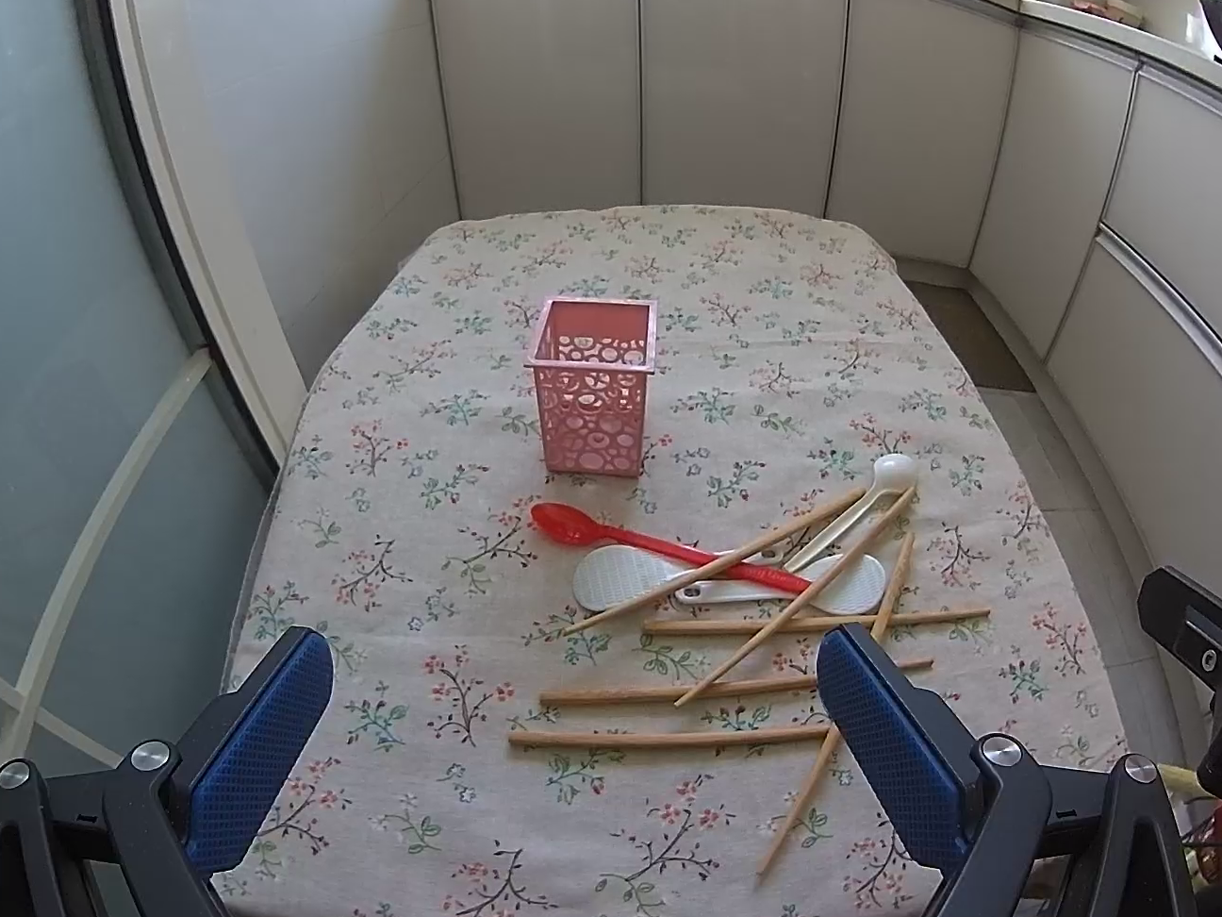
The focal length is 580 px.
Input: The long white spoon seen at (892,473) is not as close as the red spoon seen at (576,526) to which side edge of the photo, right or left?
Output: left
Input: If this image were projected onto a thin screen and watched from behind the screen, would the red spoon seen at (576,526) appear to the right or left of the long white spoon seen at (892,473)?
Output: right
